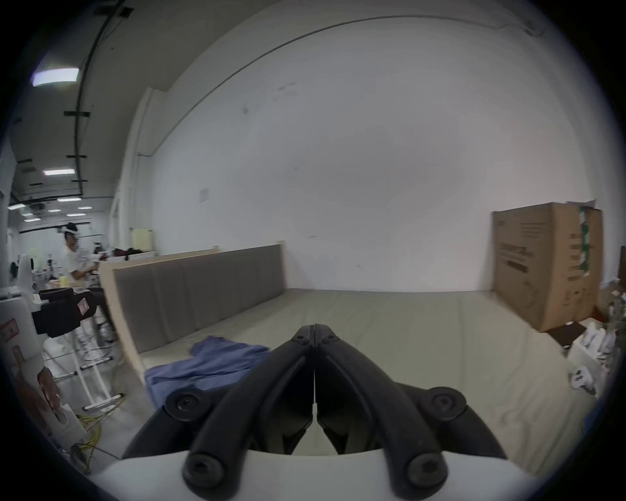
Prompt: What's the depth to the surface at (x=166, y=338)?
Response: 58.4 cm

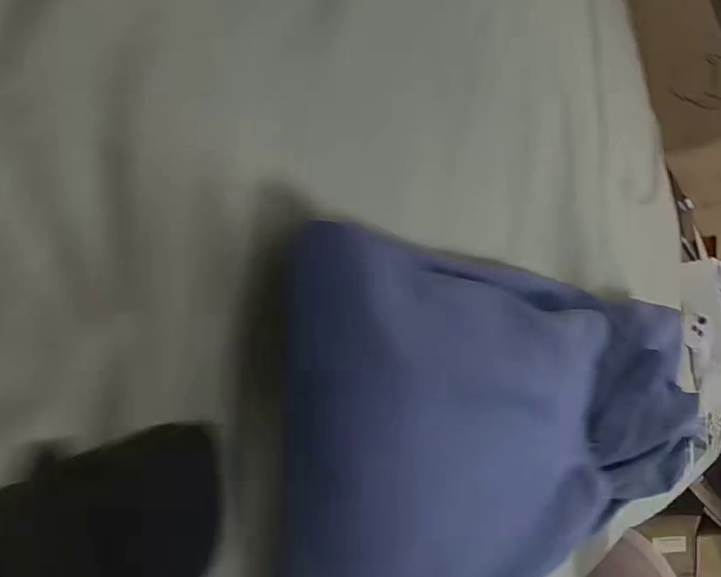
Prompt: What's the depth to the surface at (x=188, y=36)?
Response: 14.3 cm

